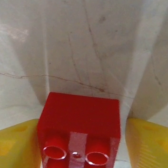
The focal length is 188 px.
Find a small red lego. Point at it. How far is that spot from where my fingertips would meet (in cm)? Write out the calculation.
Where the fingertips would meet: at (84, 128), depth ≈ 9.3 cm
Small red lego: at (79, 116), depth ≈ 7.3 cm
Forward = object depth − fingertip depth = 7.3 − 9.3 = -2.0 cm
Right of the fingertips ≈ -0.2 cm
Down from the fingertips ≈ -1.2 cm
Straight-line distance = √(forward² + right² + down²) = √((-2.0)² + (-0.2)² + (-1.2)²) = 2.3 cm
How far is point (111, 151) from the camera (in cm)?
7.0
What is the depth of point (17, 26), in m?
0.07
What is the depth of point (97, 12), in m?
0.06
